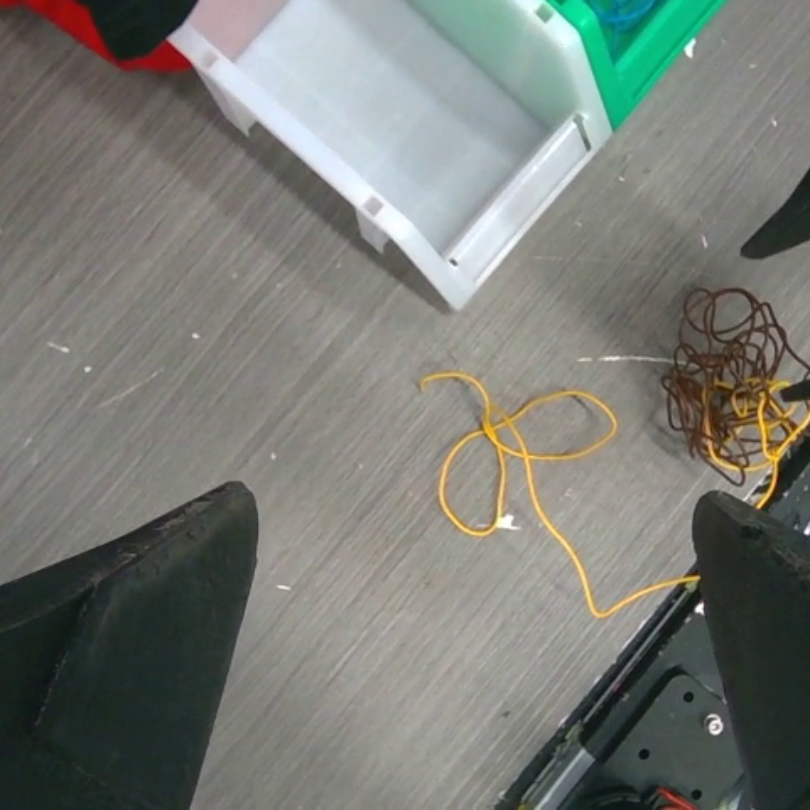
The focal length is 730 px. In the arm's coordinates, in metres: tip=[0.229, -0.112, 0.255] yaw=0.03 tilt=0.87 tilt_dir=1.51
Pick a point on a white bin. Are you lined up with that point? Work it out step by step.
White bin: pixel (427, 97)
Where the gripper would land, going straight down: (431, 441)
Gap right in the picture ≈ -0.003 m
Gap up in the picture ≈ 0.182 m
Picture right, in the arm's axes = (cos(yaw), sin(yaw)) = (cos(0.03), sin(0.03)) = (1.000, 0.030)
Picture up, in the arm's axes = (-sin(yaw), cos(yaw)) = (-0.030, 1.000)
Move = gap right · picture right + gap up · picture up = -0.003 · (1.000, 0.030) + 0.182 · (-0.030, 1.000) = (-0.008, 0.182) m
Goal = tip + move = (0.229, -0.112) + (-0.008, 0.182) = (0.221, 0.070) m
Length of the move = √((-0.008)² + 0.182²) = 0.182 m
Lined up (within 0.02 m)? 0.182 ≥ 0.02, so no
